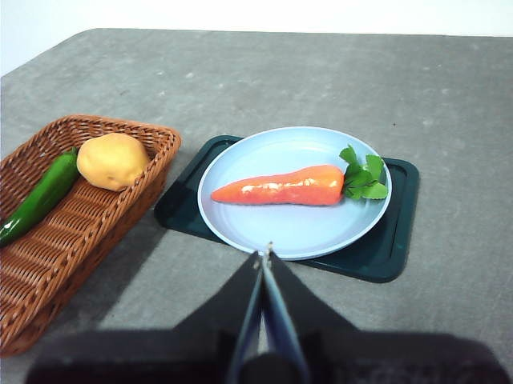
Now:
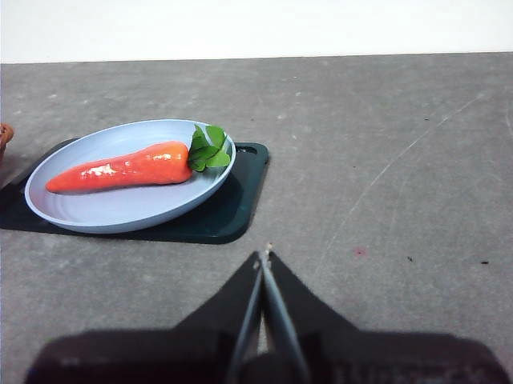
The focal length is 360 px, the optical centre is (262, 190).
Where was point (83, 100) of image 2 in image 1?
[219, 83]
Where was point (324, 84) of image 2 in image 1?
[476, 79]
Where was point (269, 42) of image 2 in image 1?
[410, 16]
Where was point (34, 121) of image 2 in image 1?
[179, 106]
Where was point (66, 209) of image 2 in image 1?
[230, 221]
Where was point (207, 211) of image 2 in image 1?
[361, 243]
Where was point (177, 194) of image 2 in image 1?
[329, 220]
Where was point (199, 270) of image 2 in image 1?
[359, 310]
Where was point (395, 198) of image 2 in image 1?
out of view
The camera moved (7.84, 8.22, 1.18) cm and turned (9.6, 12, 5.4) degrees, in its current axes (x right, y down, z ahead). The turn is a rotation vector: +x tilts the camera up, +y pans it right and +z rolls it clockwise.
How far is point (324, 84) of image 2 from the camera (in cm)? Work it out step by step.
In image 1: (476, 79)
Lens distortion: small
Without the rotation = (476, 79) rotated by (-9.6, -12, -5.4) degrees = (371, 136)
Disparity in y = 136 - 84 = 52 px
Pixels from centre = 136 - 190 = -54 px
Depth = (focal length * move down - pixels from centre * move ahead) / disparity = (360 * 8.22 - (-54) * 1.18) / 52 = (2959.2 - (-63.72)) / 52 = 3022.92 / 52 = 58.1 cm
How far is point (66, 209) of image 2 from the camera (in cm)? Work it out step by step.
In image 1: (230, 221)
Lens distortion: small
Without the rotation = (230, 221) rotated by (-9.6, -12, -5.4) degrees = (155, 293)
Disparity in x = 155 - 66 = 89 px
Pixels from centre = 155 - 262 = -107 px
Depth = (focal length * move right - pixels from centre * move ahead) / disparity = (360 * 7.84 - (-107) * 1.18) / 89 = (2822.4 - (-126.26)) / 89 = 2948.66 / 89 = 33.1 cm
